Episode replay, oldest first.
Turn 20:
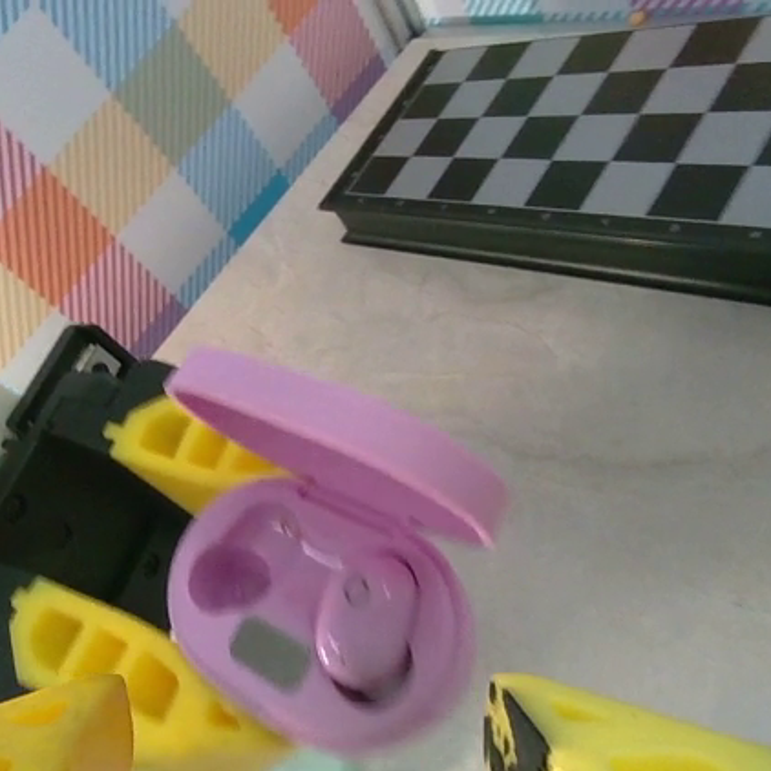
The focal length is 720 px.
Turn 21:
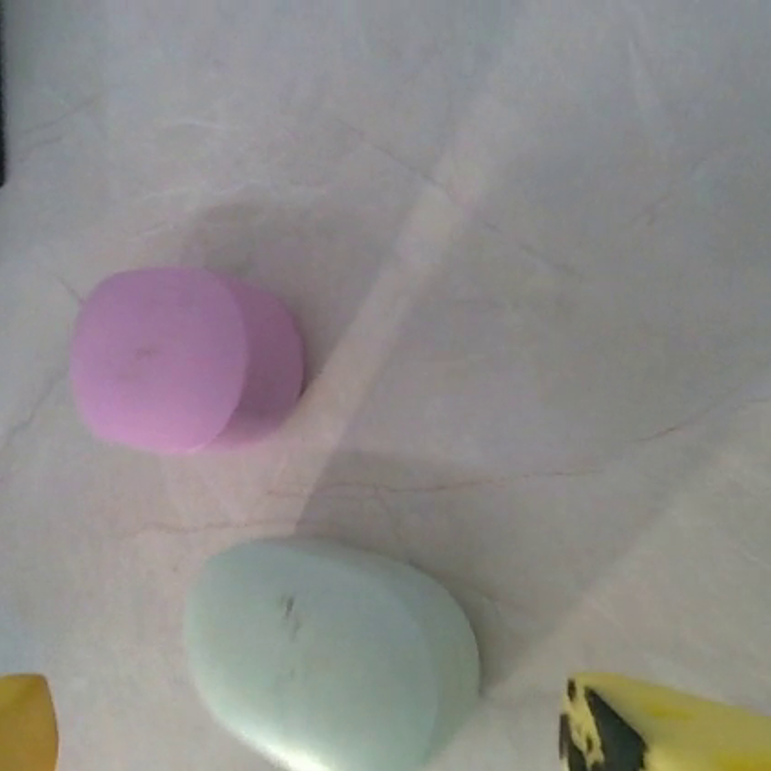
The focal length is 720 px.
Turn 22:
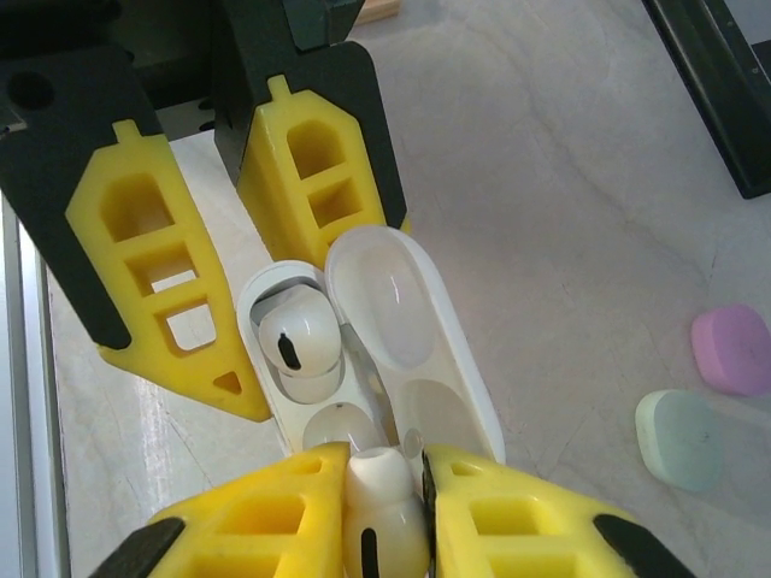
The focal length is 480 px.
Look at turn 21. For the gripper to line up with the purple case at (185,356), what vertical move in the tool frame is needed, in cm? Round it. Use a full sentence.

Relative to where the jaws point in the wrist view, the purple case at (185,356) is 2cm up.

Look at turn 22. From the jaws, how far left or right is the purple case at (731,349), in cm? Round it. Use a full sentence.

The lateral offset of the purple case at (731,349) from the gripper fingertips is 22cm right.

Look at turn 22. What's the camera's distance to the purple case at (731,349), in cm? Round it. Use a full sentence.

The depth of the purple case at (731,349) is 30cm.

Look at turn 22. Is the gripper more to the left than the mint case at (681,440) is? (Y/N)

Y

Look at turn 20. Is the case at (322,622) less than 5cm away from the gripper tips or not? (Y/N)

Y

